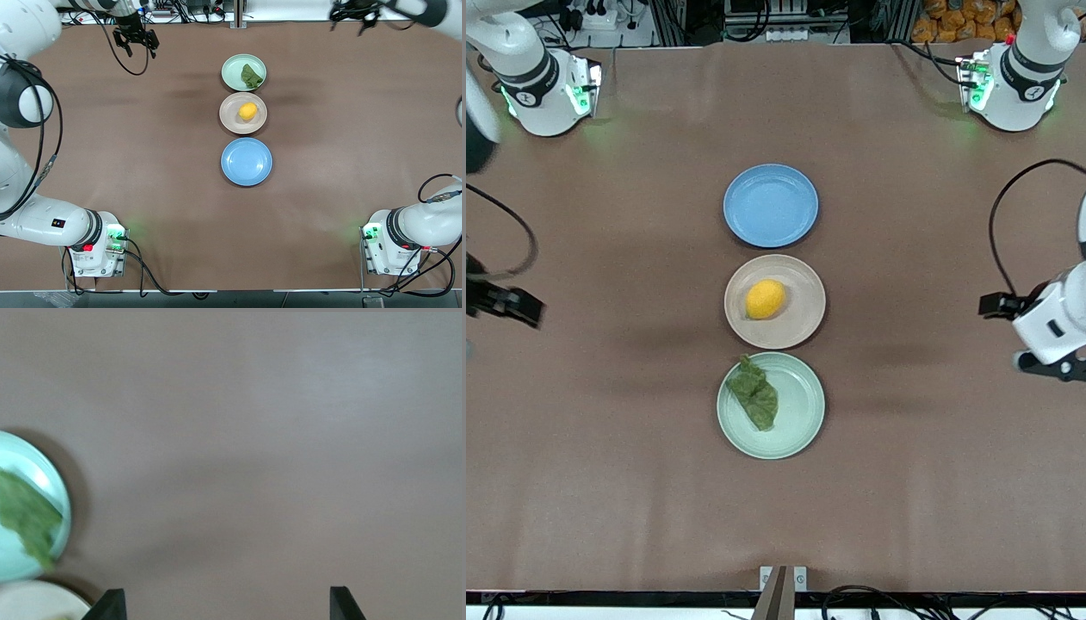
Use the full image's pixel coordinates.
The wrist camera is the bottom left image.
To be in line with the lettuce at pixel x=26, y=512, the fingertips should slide 28.2 centimeters left.
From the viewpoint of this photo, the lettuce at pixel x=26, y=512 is 44.9 centimeters away.
